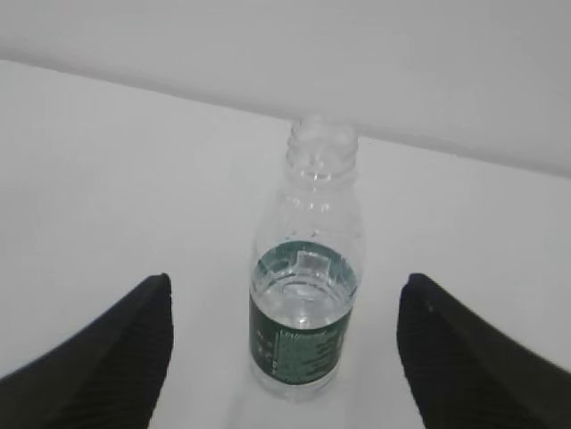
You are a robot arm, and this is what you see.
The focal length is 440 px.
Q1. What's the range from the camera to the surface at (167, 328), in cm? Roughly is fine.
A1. Somewhere near 11 cm.

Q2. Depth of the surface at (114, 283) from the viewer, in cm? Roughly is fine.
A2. Depth: 33 cm.

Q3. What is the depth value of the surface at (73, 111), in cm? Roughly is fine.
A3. Maybe 51 cm.

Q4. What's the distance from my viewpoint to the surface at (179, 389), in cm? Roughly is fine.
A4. That's 27 cm.

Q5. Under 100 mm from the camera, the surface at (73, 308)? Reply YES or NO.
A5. NO

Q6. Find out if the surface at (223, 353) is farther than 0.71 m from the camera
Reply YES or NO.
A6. NO

